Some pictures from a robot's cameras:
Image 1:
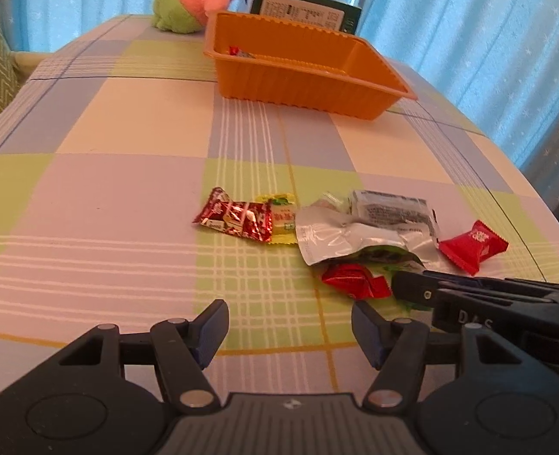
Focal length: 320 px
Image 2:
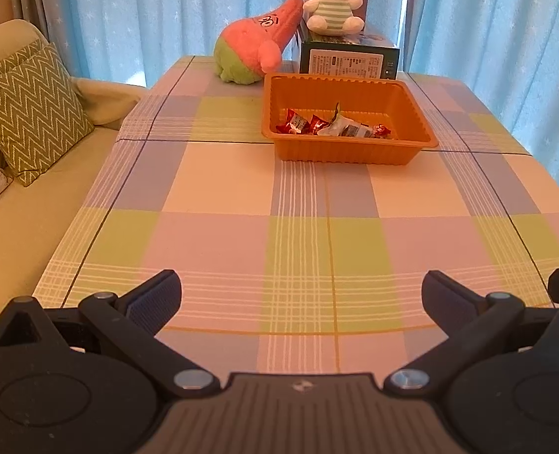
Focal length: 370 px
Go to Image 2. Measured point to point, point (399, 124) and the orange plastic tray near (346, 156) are 0.16 meters apart.
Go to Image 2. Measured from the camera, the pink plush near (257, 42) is 0.71 meters away.
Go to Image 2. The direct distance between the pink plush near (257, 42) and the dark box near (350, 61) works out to 0.20 meters.
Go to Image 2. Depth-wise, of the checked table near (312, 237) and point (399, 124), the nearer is the checked table near (312, 237).
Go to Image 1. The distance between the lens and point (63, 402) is 0.05 meters.
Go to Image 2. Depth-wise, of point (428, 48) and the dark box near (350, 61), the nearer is the dark box near (350, 61).
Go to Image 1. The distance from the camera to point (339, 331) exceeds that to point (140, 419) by 0.14 meters.
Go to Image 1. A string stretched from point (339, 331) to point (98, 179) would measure 0.21 meters.
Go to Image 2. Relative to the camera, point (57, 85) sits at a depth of 1.03 meters.
